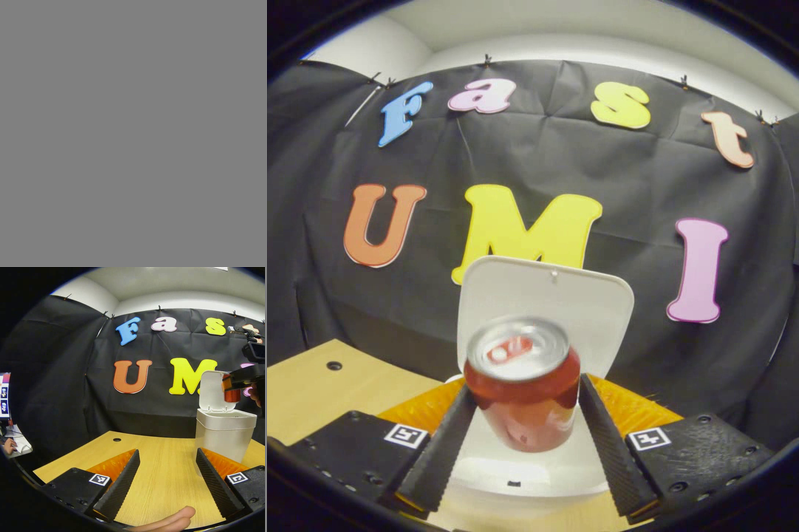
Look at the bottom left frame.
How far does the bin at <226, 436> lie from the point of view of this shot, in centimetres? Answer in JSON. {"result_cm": 22.6}
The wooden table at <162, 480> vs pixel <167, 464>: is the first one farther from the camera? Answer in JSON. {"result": false}
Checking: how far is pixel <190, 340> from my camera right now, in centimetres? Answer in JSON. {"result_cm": 70.2}
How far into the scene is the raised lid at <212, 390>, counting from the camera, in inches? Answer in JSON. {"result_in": 15.4}
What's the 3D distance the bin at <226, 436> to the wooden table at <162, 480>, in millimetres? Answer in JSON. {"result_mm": 266}
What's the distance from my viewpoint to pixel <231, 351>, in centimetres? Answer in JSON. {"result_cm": 58.8}
